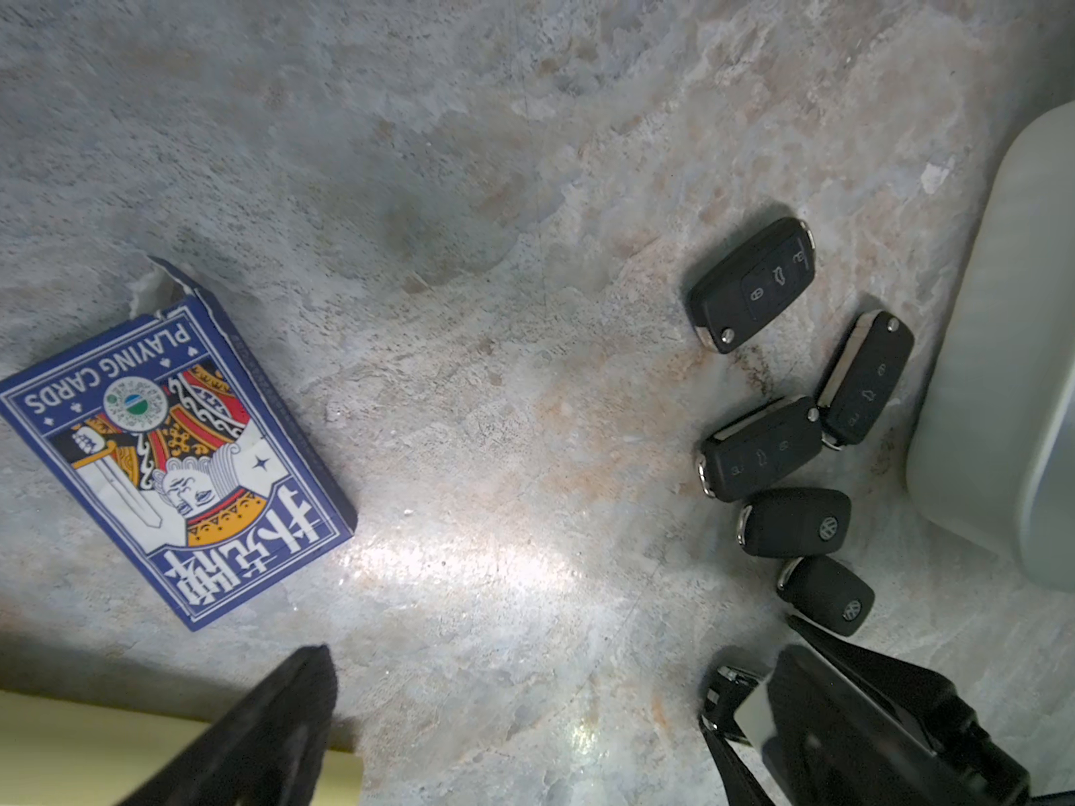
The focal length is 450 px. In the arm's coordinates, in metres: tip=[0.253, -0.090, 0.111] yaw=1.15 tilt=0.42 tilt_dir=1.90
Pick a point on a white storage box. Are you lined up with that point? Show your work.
White storage box: pixel (1055, 348)
Where the gripper would land: (474, 491)
Error right in the image ≈ 0.255 m
Error up in the image ≈ 0.053 m
Image right, in the arm's axes = (cos(yaw), sin(yaw)) = (cos(1.15), sin(1.15)) = (0.408, 0.913)
Image up, in the arm's axes = (-sin(yaw), cos(yaw)) = (-0.913, 0.408)
Move = error right × image right + error up × image up = 0.255 × (0.408, 0.913) + 0.053 × (-0.913, 0.408) = (0.056, 0.254) m
Goal = tip + move = (0.253, -0.090) + (0.056, 0.254) = (0.309, 0.164) m
Length of the move = √(0.056² + 0.254²) = 0.260 m
Lined up (within 0.02 m)? 0.260 ≥ 0.02, so no
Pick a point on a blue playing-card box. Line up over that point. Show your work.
Blue playing-card box: pixel (168, 460)
Where the gripper would land: (474, 491)
Error right in the image ≈ -0.096 m
Error up in the image ≈ 0.027 m
Image right, in the arm's axes = (cos(yaw), sin(yaw)) = (cos(1.15), sin(1.15)) = (0.408, 0.913)
Image up, in the arm's axes = (-sin(yaw), cos(yaw)) = (-0.913, 0.408)
Move = error right × image right + error up × image up = -0.096 × (0.408, 0.913) + 0.027 × (-0.913, 0.408) = (-0.064, -0.077) m
Goal = tip + move = (0.253, -0.090) + (-0.064, -0.077) = (0.189, -0.167) m
Length of the move = √((-0.064)² + (-0.077)²) = 0.100 m
Lined up already (within 0.02 m)? 0.100 ≥ 0.02, so no
